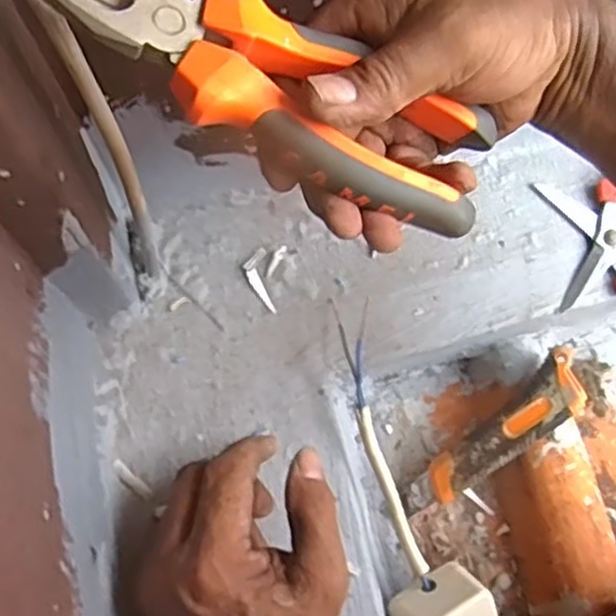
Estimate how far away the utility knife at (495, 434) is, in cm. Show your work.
Opposite edges: (408, 512), (573, 360)
Actual size across the view ~ 15.5 cm
Size in the image = sqrt((573 - 408)**2 + (512 - 360)**2) = 224 px
Focal length ~ 730 px
Distance = focal length * actual size / size in the image = 730 * 15.5 / 224 = 50.5 cm
